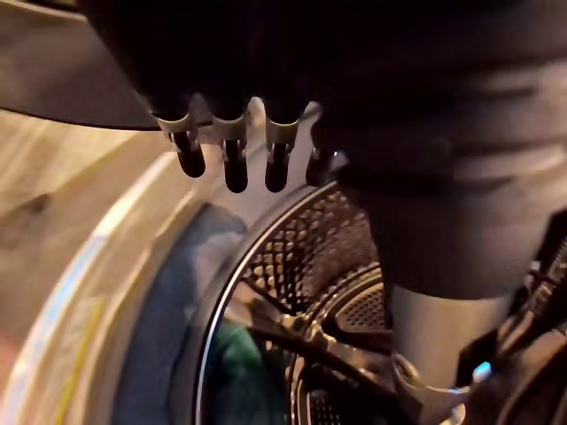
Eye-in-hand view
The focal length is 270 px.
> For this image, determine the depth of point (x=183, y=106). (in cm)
9.5 cm.
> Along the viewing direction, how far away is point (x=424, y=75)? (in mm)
51 mm.
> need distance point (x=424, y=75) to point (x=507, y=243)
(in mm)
43 mm.
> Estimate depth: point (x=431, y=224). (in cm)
6.0 cm.
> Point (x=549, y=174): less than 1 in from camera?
No.
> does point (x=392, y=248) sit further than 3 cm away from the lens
Yes.
